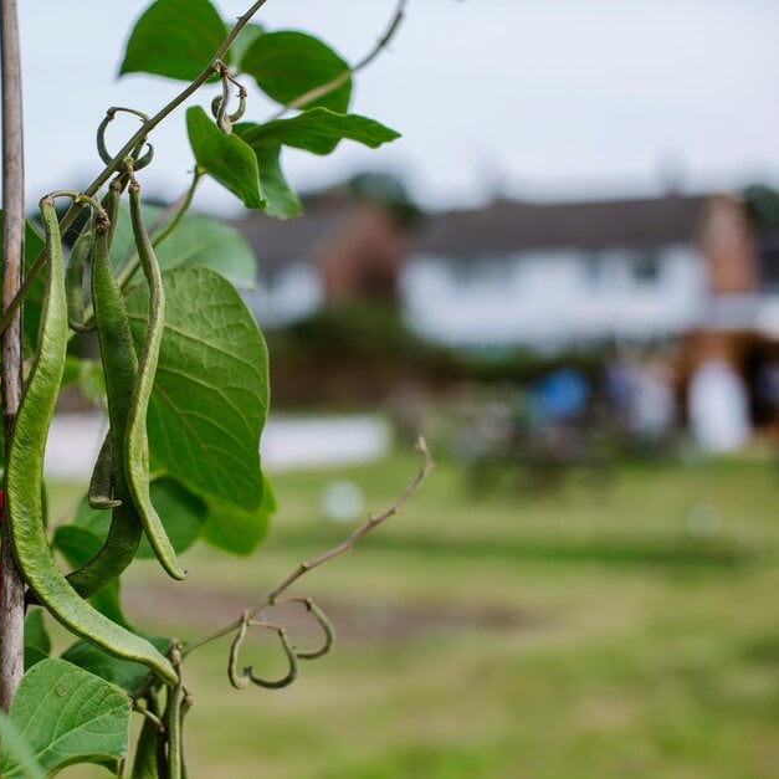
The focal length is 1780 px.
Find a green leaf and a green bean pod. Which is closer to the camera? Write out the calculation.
Green leaf: pixel (206, 388), depth ≈ 86.3 cm
Green bean pod: pixel (31, 481), depth ≈ 72.5 cm
Compare the depths: 72.5 < 86.3
Answer: green bean pod
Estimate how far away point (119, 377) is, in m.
0.75
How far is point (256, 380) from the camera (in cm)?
84.7
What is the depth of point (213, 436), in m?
0.87
